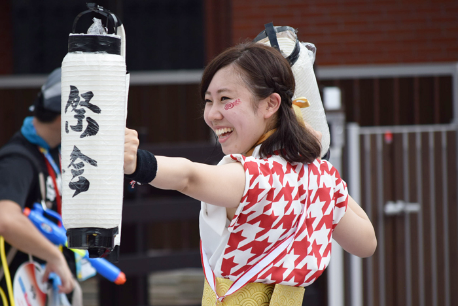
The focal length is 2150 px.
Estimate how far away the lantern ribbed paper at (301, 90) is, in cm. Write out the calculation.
Edge pixels: (290, 31), (322, 156)
True span: about 32.6 cm
Apparent span = sqrt((322 - 290)^2 + (156 - 31)^2) = 129 px
Distance = focal length * true span / apparent span = 2150 * 32.6 / 129 = 543.3 cm
